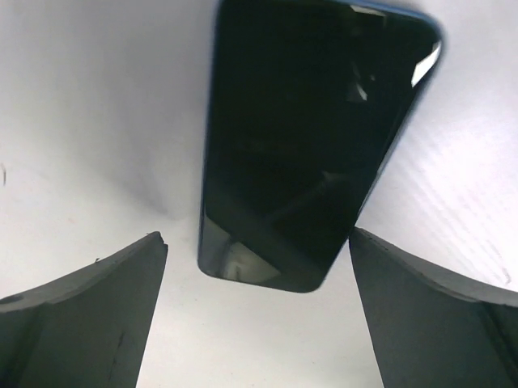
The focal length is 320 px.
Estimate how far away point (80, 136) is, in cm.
13.2
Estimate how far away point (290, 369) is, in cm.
27.4
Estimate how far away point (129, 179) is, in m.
0.145
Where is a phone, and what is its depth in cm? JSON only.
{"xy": [317, 82], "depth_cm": 10.7}
